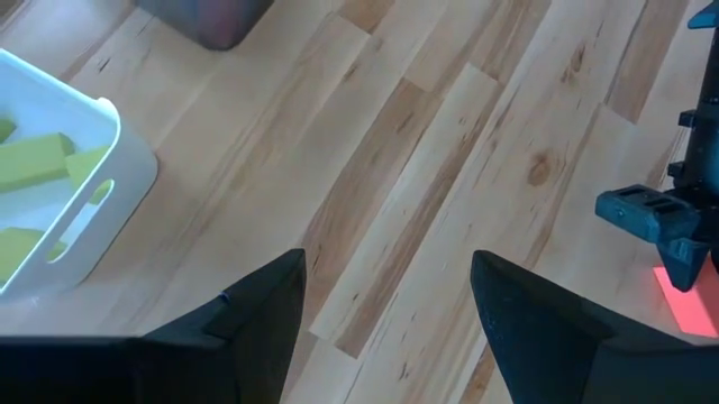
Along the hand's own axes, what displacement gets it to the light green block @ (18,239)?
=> Left 24.3 centimeters, down 5.0 centimeters, forward 12.4 centimeters.
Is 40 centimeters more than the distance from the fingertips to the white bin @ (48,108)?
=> Yes.
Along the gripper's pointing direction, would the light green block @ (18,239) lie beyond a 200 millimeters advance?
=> No.
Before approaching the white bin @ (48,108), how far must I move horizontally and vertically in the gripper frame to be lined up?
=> Left 25.3 centimeters, up 3.1 centimeters.
